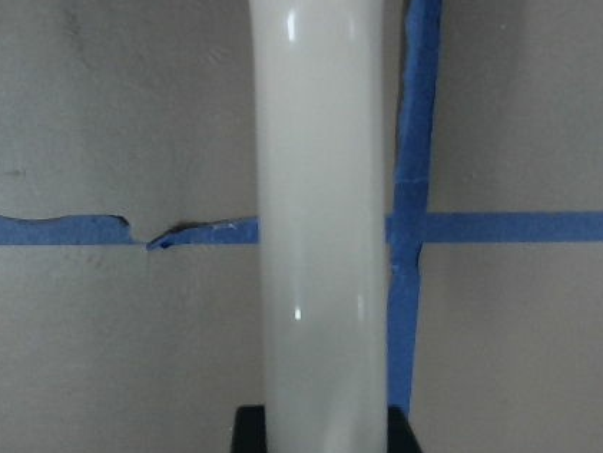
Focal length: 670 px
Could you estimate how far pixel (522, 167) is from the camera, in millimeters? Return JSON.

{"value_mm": 192}

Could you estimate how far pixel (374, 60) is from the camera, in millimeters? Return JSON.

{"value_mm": 120}

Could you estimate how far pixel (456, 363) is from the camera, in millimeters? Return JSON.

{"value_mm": 220}

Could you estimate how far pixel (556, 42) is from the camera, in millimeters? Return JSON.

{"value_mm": 178}

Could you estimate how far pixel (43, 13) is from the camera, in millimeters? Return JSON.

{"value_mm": 171}

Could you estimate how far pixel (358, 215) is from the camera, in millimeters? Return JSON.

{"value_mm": 120}

